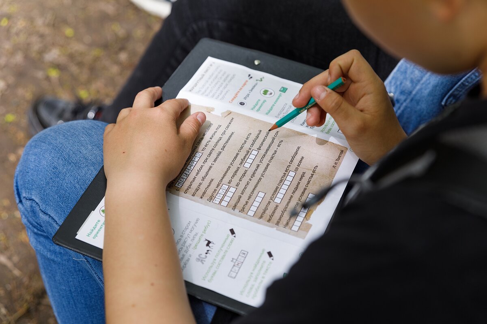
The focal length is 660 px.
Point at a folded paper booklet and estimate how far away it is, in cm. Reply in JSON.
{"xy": [247, 183], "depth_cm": 64.7}
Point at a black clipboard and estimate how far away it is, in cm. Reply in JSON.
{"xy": [171, 92], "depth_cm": 72.8}
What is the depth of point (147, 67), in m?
0.92
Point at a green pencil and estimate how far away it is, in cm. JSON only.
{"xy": [304, 107], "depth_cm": 68.2}
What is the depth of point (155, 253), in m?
0.59
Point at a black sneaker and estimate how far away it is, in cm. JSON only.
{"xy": [59, 113], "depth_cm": 111.8}
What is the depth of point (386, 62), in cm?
81.1
